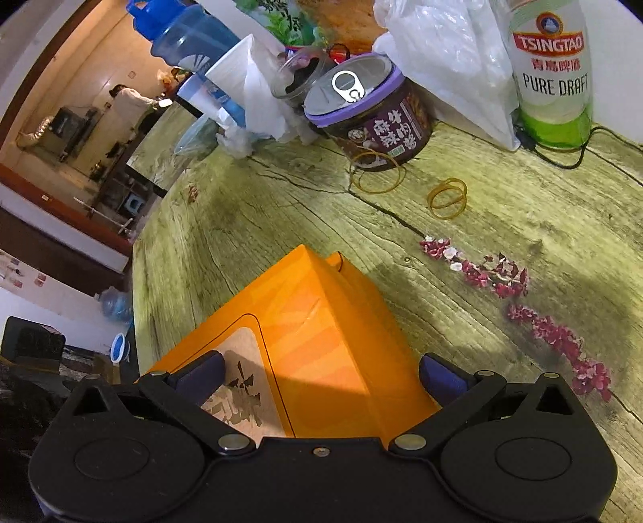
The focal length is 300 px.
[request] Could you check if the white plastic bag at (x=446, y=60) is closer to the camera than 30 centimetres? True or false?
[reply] True
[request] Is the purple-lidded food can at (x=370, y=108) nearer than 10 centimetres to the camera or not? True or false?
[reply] False
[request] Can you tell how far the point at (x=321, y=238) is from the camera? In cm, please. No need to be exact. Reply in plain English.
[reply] Close to 28 centimetres.
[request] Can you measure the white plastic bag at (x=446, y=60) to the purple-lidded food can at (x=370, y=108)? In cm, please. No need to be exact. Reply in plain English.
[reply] They're about 8 centimetres apart.
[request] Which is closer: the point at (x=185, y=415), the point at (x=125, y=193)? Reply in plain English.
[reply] It looks like the point at (x=185, y=415) is nearer.
